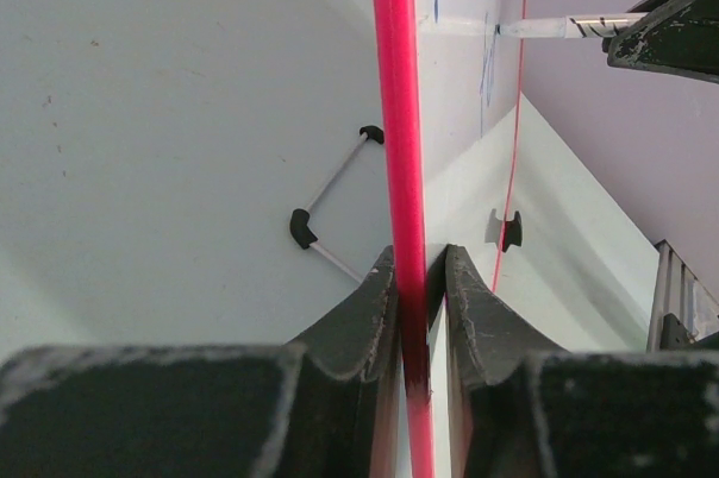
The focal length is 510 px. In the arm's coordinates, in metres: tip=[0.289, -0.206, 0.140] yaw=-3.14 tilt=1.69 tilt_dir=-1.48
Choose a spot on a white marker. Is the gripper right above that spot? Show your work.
White marker: pixel (594, 25)
Where the gripper would land: (426, 258)
Error right in the picture ≈ 0.046 m
Error up in the picture ≈ 0.120 m
Picture right, in the arm's axes = (cos(yaw), sin(yaw)) = (cos(-3.14), sin(-3.14)) = (-1.000, -0.002)
Picture up, in the arm's axes = (-sin(yaw), cos(yaw)) = (0.002, -1.000)
Move = error right × picture right + error up × picture up = 0.046 × (-1.000, -0.002) + 0.120 × (0.002, -1.000) = (-0.046, -0.120) m
New position = tip + move = (0.289, -0.206) + (-0.046, -0.120) = (0.243, -0.326) m
Distance to move = √((-0.046)² + (-0.120)²) = 0.129 m
Lined up (within 0.02 m)? 0.129 ≥ 0.02, so no
